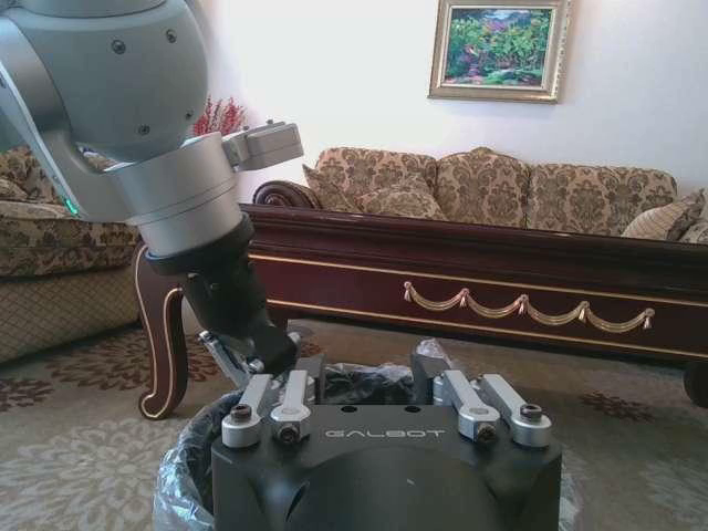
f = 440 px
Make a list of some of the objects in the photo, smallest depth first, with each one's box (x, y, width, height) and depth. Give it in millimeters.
- dark wooden coffee table: [135, 206, 573, 212]; 787 mm
- patterned cushion: [0, 201, 138, 76]; 1111 mm
- floral patterned sofa: [0, 147, 138, 215]; 1276 mm
- patterned cushion: [622, 190, 84, 51]; 1905 mm
- patterned cushion: [303, 165, 59, 49]; 2212 mm
- patterned cushion: [528, 164, 149, 72]; 2388 mm
- patterned cushion: [357, 175, 90, 45]; 2399 mm
- patterned cushion: [435, 147, 94, 81]; 2502 mm
- floral patterned sofa: [253, 147, 424, 89]; 2502 mm
- patterned cushion: [316, 148, 121, 52]; 2617 mm
- framed painting: [429, 0, 142, 103]; 2690 mm
- red flower: [192, 96, 54, 40]; 3001 mm

